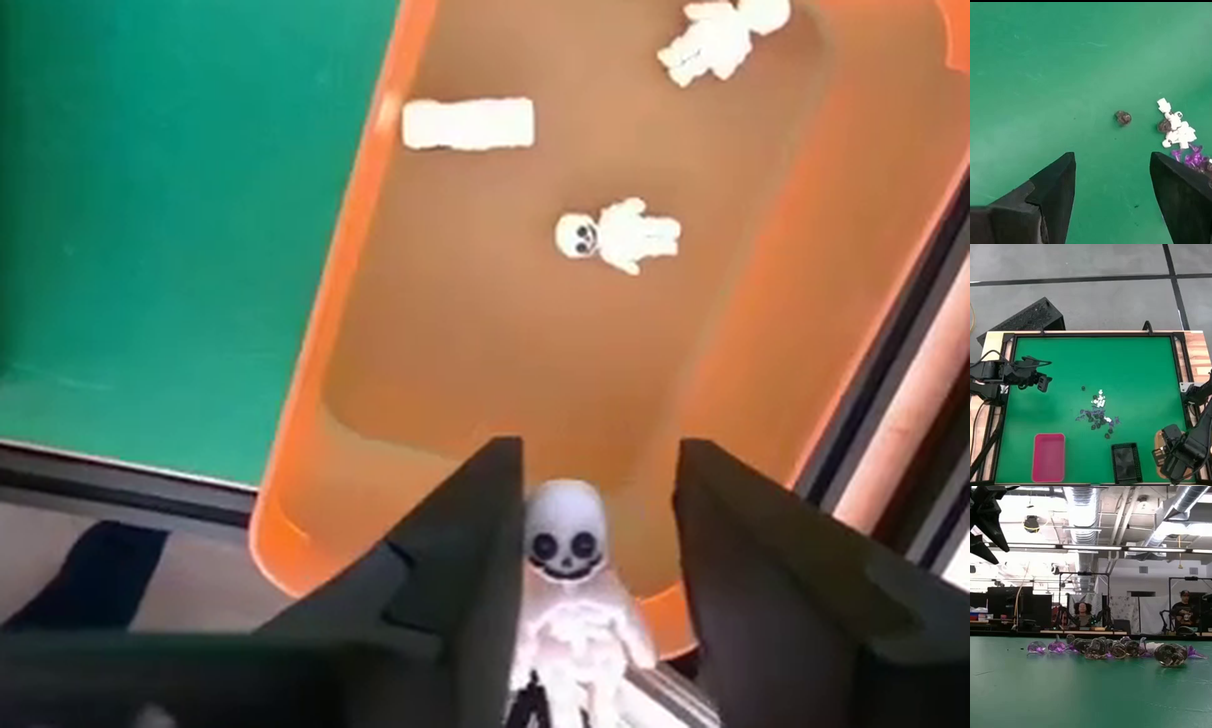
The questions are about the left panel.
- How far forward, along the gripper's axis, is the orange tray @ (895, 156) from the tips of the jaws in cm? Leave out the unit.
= 10.7
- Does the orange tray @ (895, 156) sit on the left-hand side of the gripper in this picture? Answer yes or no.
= No
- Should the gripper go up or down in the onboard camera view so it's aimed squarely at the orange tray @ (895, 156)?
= up
